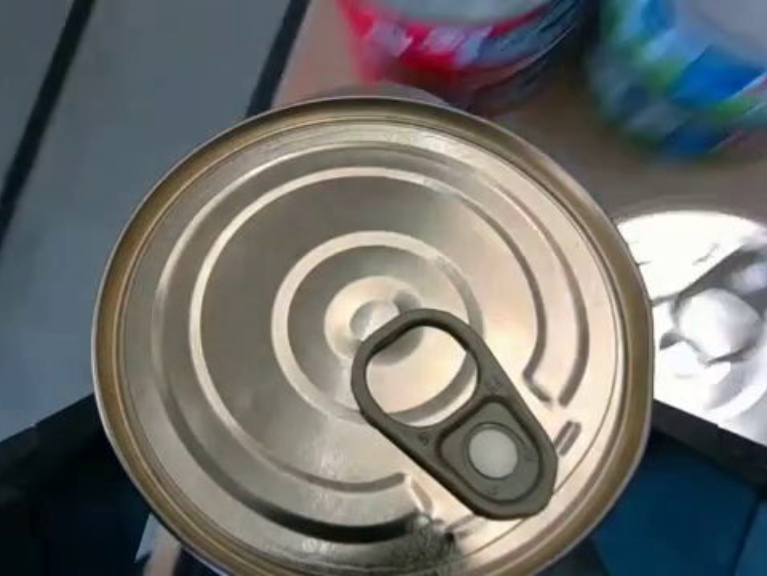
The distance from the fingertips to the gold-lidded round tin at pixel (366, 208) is 0.04 meters.
